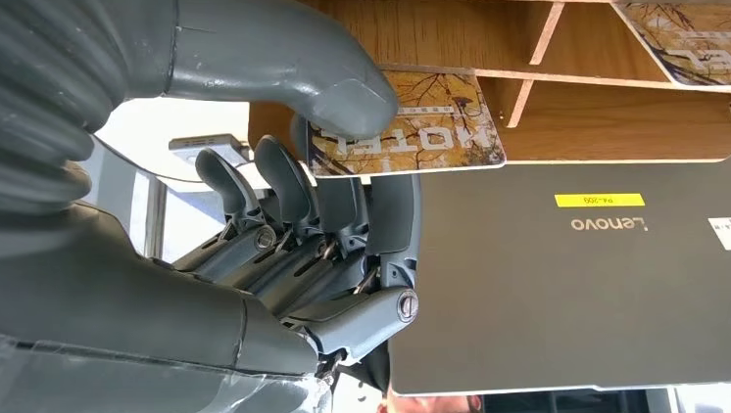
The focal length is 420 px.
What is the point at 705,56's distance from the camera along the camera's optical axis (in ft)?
0.32

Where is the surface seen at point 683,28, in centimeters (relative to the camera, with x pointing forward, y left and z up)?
(10.4, -8.1, 4.5)

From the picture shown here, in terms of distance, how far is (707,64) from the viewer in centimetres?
9.7

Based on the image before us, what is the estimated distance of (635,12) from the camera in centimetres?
10.7

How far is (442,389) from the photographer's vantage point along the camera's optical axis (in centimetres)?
23.8

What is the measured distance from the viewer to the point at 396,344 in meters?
0.26

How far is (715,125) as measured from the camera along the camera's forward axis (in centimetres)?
16.1

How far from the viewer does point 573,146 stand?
0.16m

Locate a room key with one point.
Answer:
(411, 128)

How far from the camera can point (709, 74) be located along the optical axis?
9.4 cm
